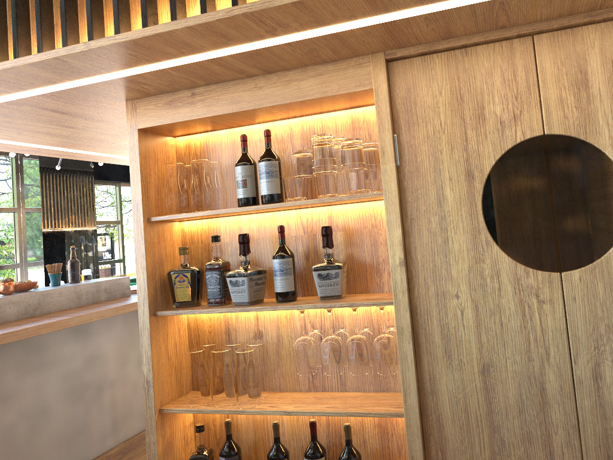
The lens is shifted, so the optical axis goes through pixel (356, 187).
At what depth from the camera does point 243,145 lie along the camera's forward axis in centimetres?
213

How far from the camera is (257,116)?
7.04 feet

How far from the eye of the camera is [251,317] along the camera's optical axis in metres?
2.24

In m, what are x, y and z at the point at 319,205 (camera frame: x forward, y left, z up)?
(2.14, 0.15, -0.07)

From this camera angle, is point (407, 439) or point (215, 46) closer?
point (215, 46)

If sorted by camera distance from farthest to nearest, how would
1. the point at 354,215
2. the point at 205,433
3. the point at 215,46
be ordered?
1. the point at 205,433
2. the point at 354,215
3. the point at 215,46

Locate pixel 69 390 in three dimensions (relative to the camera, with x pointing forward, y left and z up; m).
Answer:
(3.53, 1.91, -1.35)

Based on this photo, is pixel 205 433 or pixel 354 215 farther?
pixel 205 433

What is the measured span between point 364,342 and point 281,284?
15.5 inches

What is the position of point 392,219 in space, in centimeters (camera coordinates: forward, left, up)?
(183, -12, -11)

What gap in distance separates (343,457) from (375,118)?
128 centimetres

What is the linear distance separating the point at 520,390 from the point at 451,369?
0.23 meters

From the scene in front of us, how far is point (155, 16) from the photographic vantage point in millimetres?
1608

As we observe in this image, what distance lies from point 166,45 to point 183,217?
75 cm

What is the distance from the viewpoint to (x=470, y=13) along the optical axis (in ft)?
5.20

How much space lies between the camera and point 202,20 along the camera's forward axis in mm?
1475

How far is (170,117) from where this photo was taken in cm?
213

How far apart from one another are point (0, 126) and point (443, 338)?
84.9 inches

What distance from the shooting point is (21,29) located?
1741 mm

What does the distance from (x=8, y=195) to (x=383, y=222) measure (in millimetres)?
7661

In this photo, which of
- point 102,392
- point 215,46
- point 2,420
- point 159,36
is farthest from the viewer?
point 102,392

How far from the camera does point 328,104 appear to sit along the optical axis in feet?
6.73

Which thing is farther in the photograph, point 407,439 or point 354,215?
point 354,215
